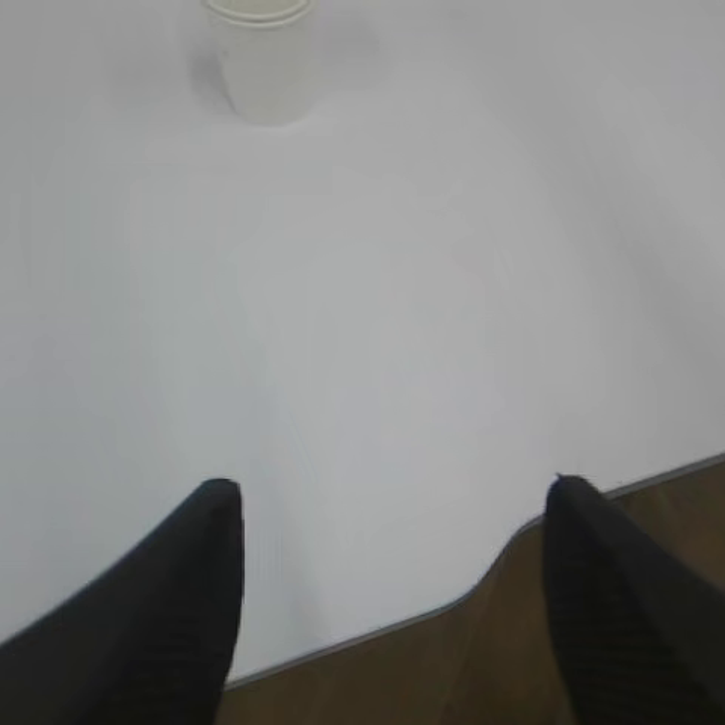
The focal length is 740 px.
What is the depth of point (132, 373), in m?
0.382
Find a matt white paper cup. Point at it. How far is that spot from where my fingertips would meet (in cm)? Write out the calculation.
Where the fingertips would meet: pixel (394, 533), depth ≈ 12.0 cm
Matt white paper cup: pixel (265, 37), depth ≈ 42.0 cm
Forward = object depth − fingertip depth = 42.0 − 12.0 = 30.0 cm
Right of the fingertips ≈ -6.7 cm
Down from the fingertips ≈ -20.1 cm
Total distance = √(forward² + right² + down²) = √(30.0² + (-6.7)² + (-20.1)²) = 36.7 cm
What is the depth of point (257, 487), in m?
0.352
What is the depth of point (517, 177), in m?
0.459
